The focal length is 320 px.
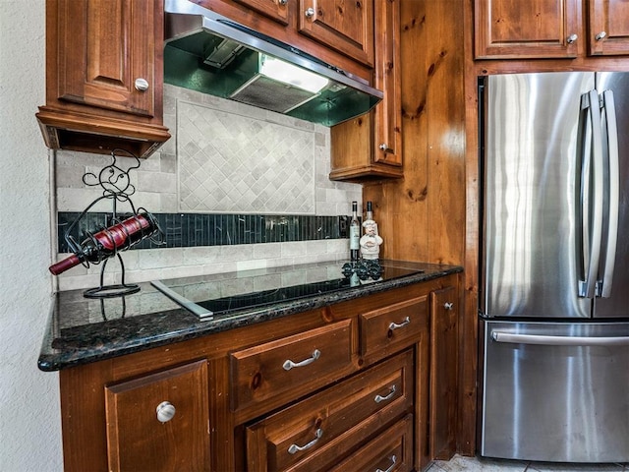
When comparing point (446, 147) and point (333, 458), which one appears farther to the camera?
point (446, 147)

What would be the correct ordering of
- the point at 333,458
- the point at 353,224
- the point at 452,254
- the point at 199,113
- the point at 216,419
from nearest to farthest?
the point at 216,419 → the point at 333,458 → the point at 199,113 → the point at 452,254 → the point at 353,224

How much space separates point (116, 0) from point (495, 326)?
74.3 inches

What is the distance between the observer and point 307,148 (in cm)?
178

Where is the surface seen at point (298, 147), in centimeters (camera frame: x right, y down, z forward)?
(-9, -48, 174)

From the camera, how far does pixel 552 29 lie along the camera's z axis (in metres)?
1.53

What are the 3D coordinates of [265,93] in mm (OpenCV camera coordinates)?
(-218, -638, 1438)

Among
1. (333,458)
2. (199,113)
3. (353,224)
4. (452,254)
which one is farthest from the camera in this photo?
(353,224)

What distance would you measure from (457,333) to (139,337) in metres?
1.45

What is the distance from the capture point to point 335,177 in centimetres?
186

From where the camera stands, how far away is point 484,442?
157 cm

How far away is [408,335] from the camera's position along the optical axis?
128 cm

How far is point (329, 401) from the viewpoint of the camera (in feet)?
3.31

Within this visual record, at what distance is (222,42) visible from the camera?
1.09 m

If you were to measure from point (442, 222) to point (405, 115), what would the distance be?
0.65 meters

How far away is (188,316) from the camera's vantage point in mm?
769

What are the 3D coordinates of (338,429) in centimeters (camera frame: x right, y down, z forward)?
(8, 63, 104)

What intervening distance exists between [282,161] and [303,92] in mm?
364

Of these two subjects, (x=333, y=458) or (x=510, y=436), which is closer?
(x=333, y=458)

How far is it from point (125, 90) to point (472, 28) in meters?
1.57

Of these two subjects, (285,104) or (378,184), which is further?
(378,184)

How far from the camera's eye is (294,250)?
67.6 inches

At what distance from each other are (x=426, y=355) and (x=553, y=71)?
4.86 feet
